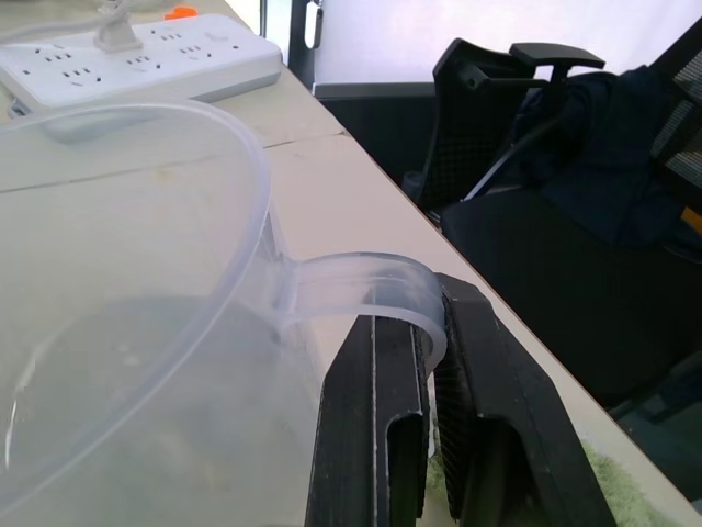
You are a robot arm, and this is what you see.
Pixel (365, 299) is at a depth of 7.6 centimeters.
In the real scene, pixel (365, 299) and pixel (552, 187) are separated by 92.7 centimeters, point to point.
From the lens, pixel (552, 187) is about 88.4 centimeters away.
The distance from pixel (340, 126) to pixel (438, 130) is 56.9 centimeters.
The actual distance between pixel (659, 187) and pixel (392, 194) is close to 82.4 centimeters.
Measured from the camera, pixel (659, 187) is 84.4 centimeters away.
